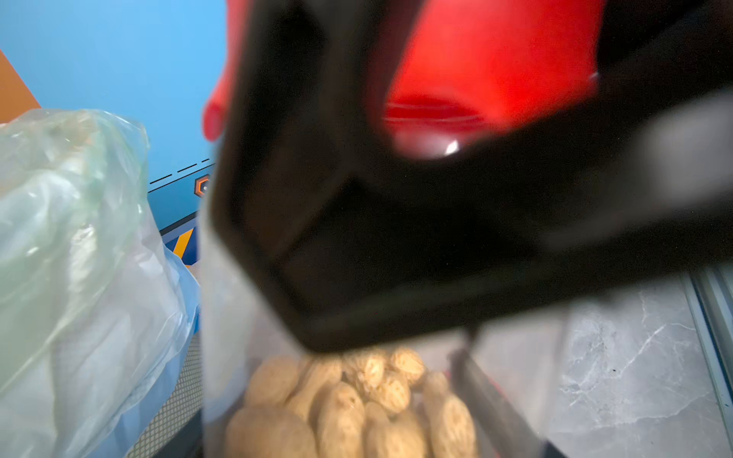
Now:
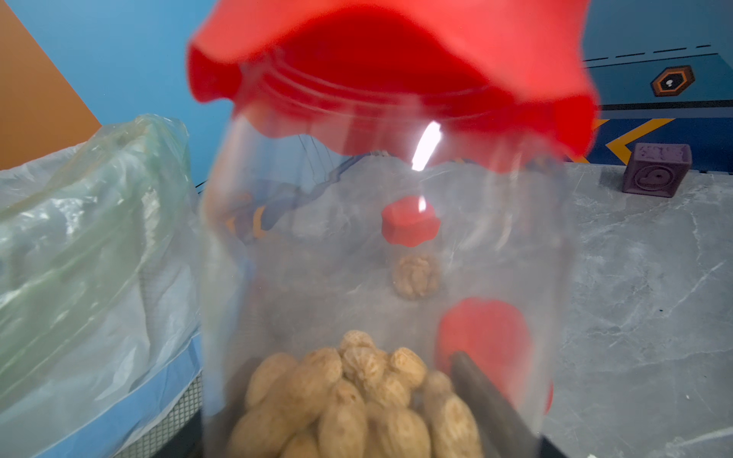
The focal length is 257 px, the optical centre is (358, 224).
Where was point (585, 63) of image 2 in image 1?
hidden
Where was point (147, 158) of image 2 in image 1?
[85, 182]
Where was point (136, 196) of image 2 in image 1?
[60, 239]
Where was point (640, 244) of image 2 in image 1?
[597, 300]
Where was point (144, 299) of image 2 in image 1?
[57, 370]
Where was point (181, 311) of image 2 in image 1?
[110, 378]
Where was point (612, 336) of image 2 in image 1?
[572, 393]
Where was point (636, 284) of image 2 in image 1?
[593, 341]
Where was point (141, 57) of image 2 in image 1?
[101, 26]
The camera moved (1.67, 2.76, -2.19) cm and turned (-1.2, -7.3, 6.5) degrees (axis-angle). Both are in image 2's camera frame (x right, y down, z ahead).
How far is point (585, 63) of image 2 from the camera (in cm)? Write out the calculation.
Match in image 1: hidden, so can't triangulate
Depth ≈ 47.2 cm
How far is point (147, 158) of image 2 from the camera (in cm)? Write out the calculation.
Match in image 1: (85, 182)
Lens distortion: small
Corrected for the turn = (85, 182) rotated by (1.2, 7.3, -6.5) degrees = (143, 208)
Parallax in y = 208 − 158 = 50 px
Pixels from centre = 208 − 224 = -16 px
Depth = (focal length × move down − pixels from centre × move ahead) ÷ parallax = (257 × 2.76 − (-16) × (-2.19)) ÷ 50 = (709.32 − 35.04) ÷ 50 = 674.28 ÷ 50 = 13.5 cm
